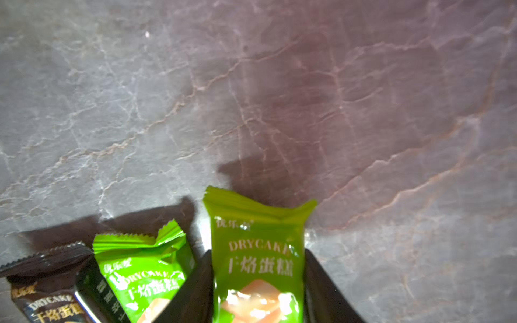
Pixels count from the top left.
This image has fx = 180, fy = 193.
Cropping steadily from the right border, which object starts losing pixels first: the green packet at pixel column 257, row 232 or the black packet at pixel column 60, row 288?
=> The green packet.
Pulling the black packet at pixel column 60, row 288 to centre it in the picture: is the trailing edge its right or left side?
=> Left.
